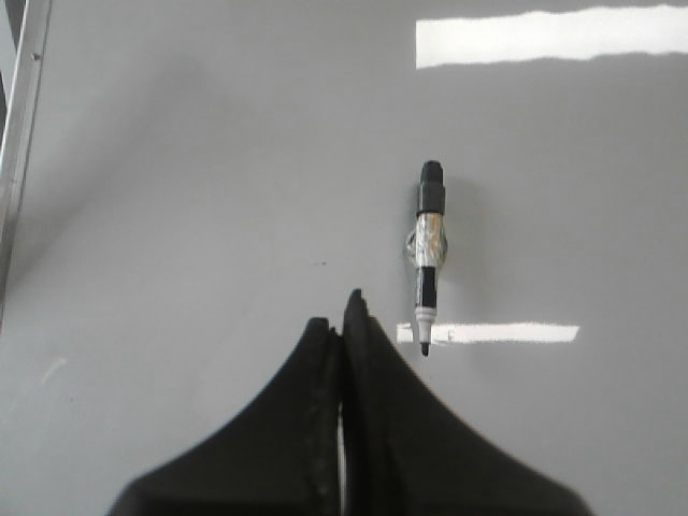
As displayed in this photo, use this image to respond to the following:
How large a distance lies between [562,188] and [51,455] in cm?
40.6

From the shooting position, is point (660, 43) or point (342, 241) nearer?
point (342, 241)

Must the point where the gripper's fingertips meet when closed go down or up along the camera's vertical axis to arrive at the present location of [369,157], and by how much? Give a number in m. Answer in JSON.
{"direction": "up", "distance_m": 0.094}

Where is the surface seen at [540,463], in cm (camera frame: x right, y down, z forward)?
(12.8, 15.0, 35.2)

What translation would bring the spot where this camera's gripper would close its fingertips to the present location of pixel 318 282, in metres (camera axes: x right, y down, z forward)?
(-0.019, 0.001, 0.270)

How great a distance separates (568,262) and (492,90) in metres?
0.147

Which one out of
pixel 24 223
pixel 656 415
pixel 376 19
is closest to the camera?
pixel 656 415

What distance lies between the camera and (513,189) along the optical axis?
15.84 inches

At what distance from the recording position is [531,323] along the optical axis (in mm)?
375

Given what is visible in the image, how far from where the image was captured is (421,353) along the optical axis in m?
0.370

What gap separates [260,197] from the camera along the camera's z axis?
0.404 m

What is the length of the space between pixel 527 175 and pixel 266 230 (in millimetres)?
202

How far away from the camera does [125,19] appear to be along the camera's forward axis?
44.3 centimetres

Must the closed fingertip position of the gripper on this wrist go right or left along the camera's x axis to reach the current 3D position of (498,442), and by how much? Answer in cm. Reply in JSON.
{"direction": "right", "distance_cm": 10.2}

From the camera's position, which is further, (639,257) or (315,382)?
(639,257)

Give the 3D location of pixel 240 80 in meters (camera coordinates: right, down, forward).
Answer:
(-0.084, -0.126, 0.429)

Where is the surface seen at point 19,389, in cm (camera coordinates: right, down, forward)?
(-22.4, 10.6, 36.8)

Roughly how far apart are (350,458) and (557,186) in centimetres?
34.8

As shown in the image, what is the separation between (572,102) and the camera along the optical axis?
16.53 inches

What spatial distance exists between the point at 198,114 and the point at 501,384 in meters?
0.304

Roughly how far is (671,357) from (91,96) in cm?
47.2

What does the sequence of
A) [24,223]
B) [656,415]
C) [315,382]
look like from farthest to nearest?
[24,223], [656,415], [315,382]

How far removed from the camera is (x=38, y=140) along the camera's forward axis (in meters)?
0.416

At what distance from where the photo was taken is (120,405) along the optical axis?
36.5 cm

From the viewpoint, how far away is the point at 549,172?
0.405 meters

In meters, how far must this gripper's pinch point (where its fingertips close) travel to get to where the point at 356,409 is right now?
0.024
